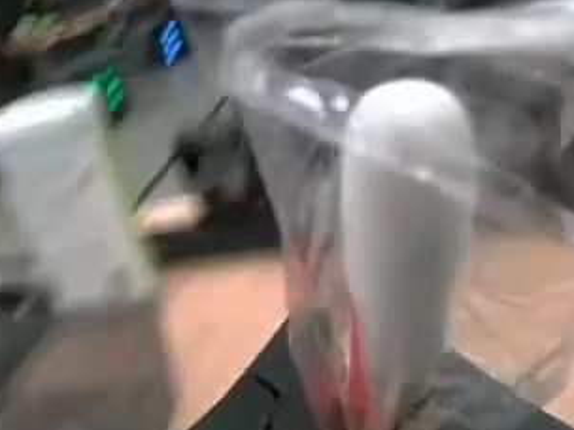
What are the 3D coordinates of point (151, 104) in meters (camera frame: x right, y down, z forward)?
(-1.056, -0.863, 4.797)

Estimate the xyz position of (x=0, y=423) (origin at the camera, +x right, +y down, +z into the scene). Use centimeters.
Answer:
(-23.4, 17.1, 50.0)

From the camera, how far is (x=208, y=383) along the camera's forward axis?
490mm

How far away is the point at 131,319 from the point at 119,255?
0.215ft

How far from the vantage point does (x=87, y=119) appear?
0.55m

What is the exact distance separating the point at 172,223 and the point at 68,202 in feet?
0.71

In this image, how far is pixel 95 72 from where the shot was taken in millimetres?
4778

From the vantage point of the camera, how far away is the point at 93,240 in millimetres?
572

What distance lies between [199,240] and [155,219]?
0.373 feet

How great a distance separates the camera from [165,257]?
700 mm

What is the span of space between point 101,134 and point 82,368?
0.696ft

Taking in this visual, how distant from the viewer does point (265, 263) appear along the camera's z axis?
645mm

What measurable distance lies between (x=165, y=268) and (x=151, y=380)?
19.6 centimetres

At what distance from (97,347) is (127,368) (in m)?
0.06

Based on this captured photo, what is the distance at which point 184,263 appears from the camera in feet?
2.26

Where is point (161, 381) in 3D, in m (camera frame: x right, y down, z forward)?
(-0.103, 0.137, 0.501)

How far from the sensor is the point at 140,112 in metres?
4.72

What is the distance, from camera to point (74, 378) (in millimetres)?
533
